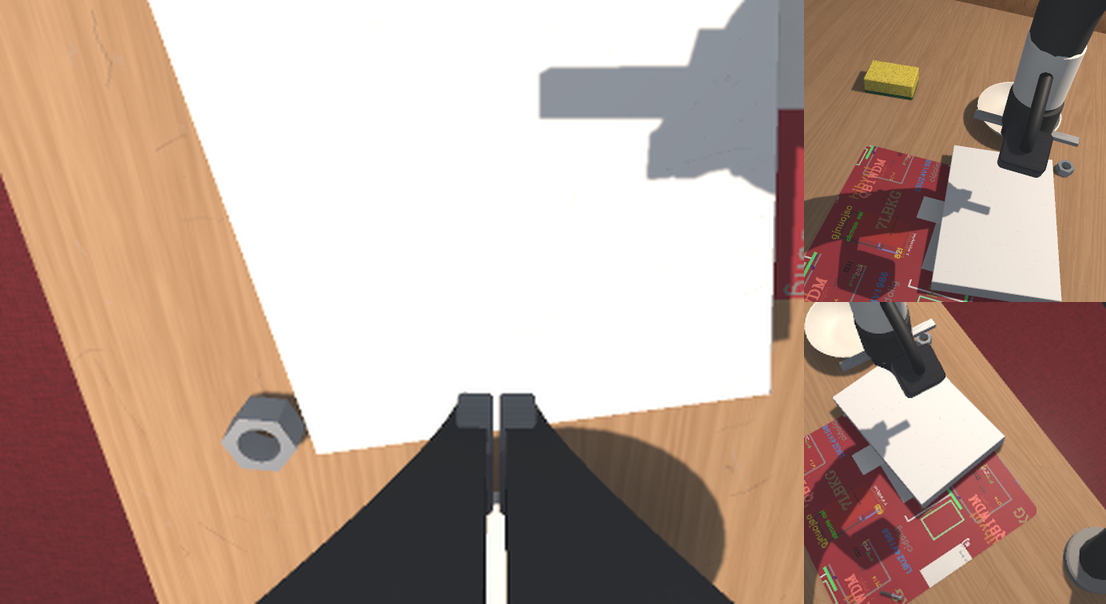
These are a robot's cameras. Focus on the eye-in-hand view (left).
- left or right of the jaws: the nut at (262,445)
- Left
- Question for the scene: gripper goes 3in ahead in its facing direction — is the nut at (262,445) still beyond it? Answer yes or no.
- Yes
